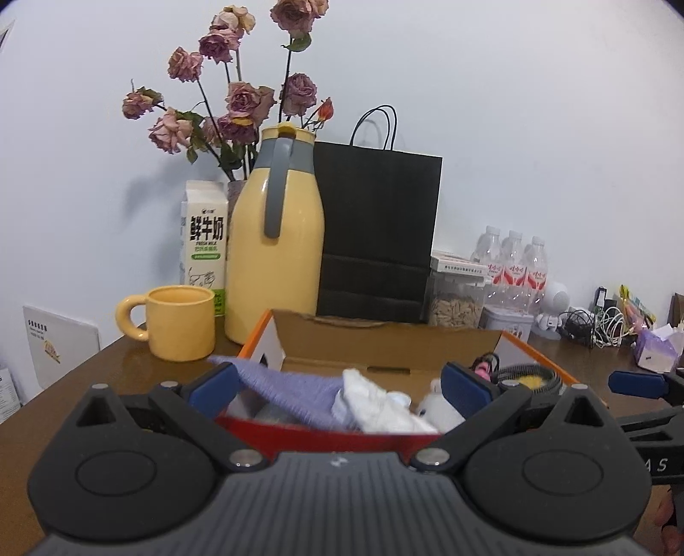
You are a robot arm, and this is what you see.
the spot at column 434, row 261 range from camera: 53.2 centimeters
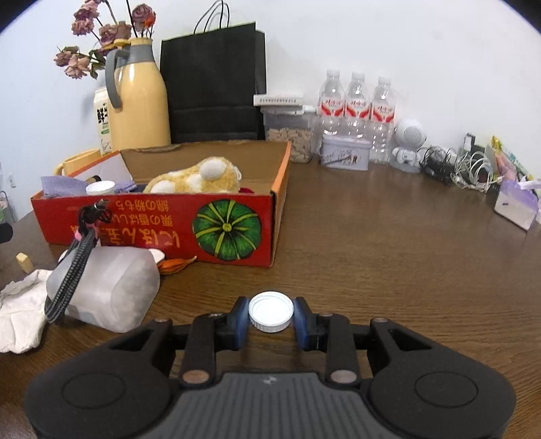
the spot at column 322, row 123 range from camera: 53.6 centimeters
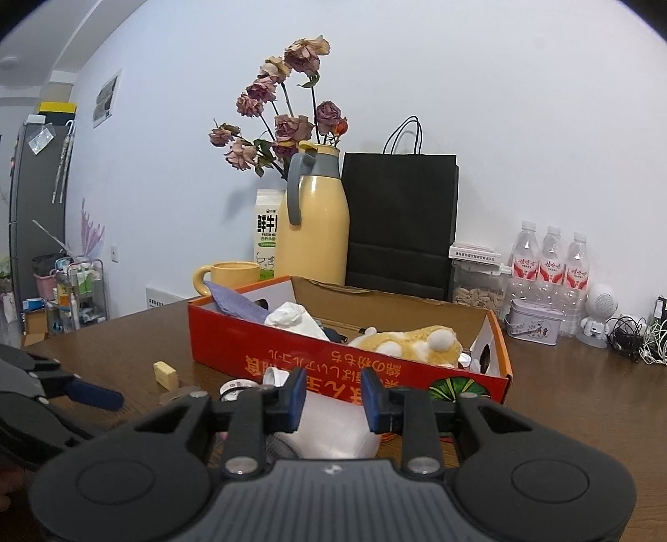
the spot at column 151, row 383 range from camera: 27.7 centimeters
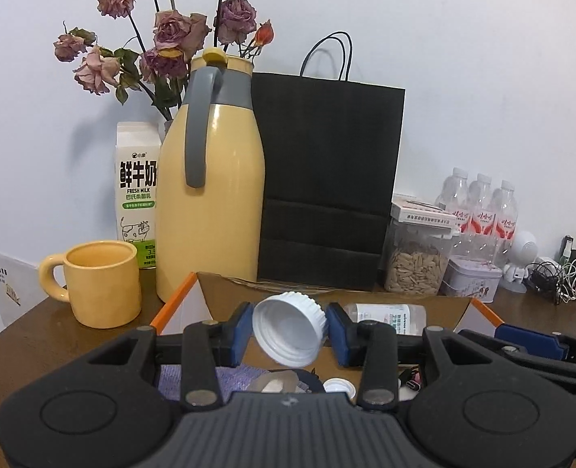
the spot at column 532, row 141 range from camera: 49.9 centimeters
